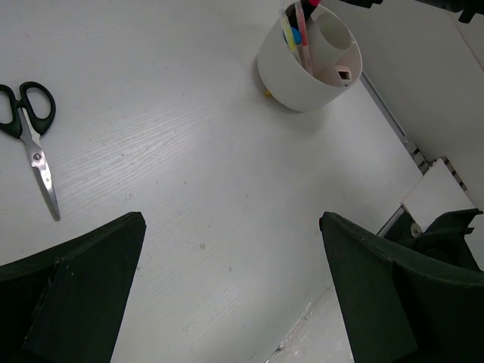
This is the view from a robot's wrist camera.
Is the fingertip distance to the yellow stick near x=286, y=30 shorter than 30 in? yes
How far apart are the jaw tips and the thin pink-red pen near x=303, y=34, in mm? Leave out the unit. 344
